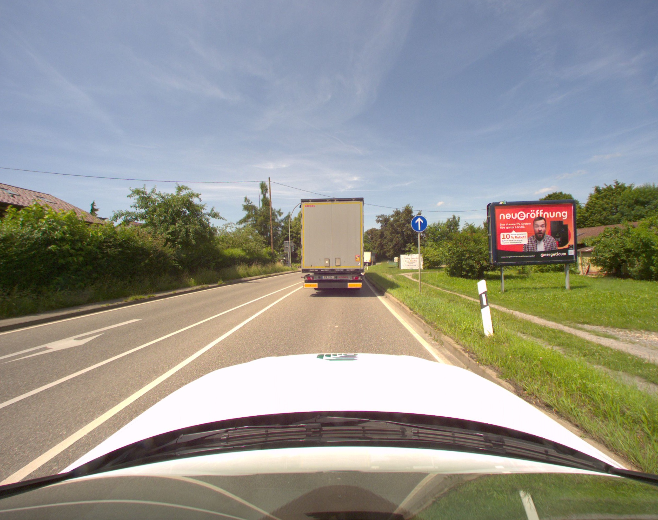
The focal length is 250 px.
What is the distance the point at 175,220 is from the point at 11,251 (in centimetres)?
841

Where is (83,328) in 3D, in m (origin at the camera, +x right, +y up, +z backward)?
(-5.67, -1.57, -5.94)

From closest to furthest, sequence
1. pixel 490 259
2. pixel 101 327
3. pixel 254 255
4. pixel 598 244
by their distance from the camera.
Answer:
1. pixel 101 327
2. pixel 490 259
3. pixel 598 244
4. pixel 254 255

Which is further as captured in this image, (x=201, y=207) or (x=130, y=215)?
(x=201, y=207)

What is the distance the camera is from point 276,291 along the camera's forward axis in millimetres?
12525

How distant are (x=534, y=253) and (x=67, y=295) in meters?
18.4

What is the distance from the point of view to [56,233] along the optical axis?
27.7ft

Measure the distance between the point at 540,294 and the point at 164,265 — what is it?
58.0 feet

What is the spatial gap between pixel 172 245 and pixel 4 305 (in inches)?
320

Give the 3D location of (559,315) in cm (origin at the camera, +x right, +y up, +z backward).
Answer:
(674, -160, -725)

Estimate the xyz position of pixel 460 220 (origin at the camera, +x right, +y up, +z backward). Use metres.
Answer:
(22.71, 6.79, -42.92)

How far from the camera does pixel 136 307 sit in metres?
8.75

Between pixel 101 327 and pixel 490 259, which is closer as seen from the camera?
pixel 101 327

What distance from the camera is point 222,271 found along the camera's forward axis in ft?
61.6

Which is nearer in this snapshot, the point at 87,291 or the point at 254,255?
the point at 87,291

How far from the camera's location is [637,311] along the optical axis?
23.6ft

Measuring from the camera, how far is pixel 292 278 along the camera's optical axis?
2124cm

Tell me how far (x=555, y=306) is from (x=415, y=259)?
2147 centimetres

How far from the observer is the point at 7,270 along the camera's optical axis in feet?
24.3

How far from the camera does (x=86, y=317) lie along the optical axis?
7.27 metres

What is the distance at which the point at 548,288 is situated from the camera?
11264 millimetres

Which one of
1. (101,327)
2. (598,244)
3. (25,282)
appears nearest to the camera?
(101,327)

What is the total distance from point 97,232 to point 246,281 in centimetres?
919
